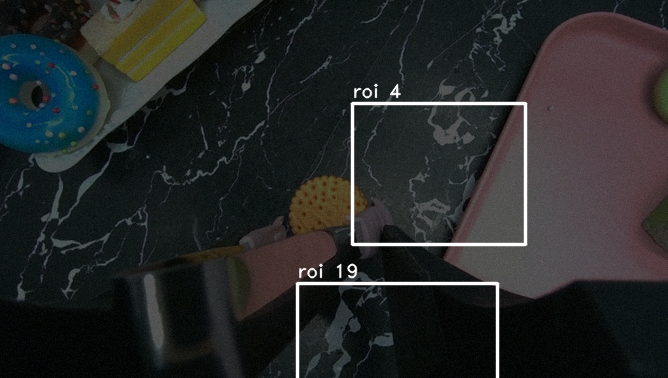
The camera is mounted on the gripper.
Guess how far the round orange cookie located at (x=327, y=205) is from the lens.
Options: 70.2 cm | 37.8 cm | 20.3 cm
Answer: 20.3 cm
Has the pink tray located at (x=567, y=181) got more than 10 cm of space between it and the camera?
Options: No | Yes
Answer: Yes
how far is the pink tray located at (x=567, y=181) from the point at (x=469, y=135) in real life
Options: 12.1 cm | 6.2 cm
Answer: 6.2 cm
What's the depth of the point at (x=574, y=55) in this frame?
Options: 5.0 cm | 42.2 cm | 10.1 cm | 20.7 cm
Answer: 20.7 cm
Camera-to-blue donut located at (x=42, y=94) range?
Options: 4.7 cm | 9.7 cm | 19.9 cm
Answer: 19.9 cm
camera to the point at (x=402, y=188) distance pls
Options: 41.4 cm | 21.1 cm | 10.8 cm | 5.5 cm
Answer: 21.1 cm
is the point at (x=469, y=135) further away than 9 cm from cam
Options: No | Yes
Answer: Yes
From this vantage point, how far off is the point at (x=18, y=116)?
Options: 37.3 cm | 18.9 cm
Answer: 18.9 cm
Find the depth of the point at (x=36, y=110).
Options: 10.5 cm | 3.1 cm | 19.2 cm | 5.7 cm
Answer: 19.2 cm
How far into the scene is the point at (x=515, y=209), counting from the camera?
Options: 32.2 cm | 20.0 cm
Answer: 20.0 cm
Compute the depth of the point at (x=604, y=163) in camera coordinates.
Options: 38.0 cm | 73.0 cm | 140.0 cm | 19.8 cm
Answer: 19.8 cm
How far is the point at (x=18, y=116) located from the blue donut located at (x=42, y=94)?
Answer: 1.9 cm.
